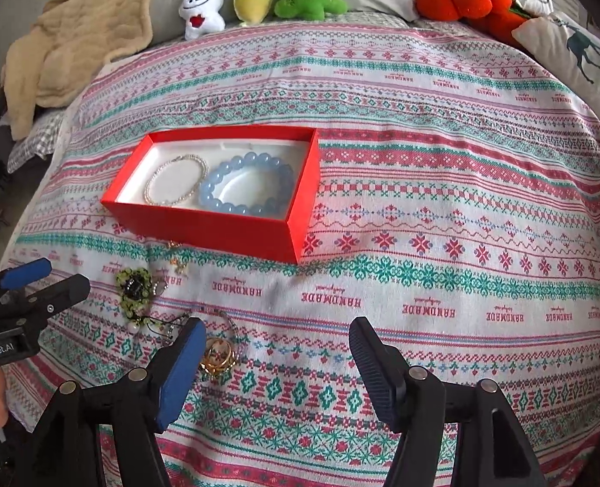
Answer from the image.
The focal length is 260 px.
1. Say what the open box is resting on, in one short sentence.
The open box is resting on a patterned cloth.
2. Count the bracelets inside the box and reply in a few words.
Two bracelets
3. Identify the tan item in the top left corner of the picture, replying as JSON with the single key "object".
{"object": "tan plush fabric, like a blanket or garment"}
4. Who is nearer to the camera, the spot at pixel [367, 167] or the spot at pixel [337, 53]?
the spot at pixel [367, 167]
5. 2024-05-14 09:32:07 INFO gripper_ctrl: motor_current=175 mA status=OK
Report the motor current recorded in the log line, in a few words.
175 mA
